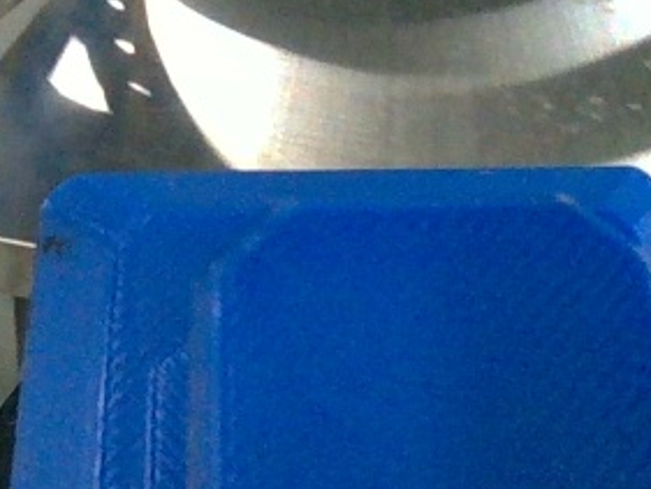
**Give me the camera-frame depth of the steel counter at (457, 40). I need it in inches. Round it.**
It's about 28 in away.

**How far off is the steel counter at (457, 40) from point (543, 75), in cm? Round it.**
I get 7 cm.

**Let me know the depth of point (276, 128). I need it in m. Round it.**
That's 0.57 m.

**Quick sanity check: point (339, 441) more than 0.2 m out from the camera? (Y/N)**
N

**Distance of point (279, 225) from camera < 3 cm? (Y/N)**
N

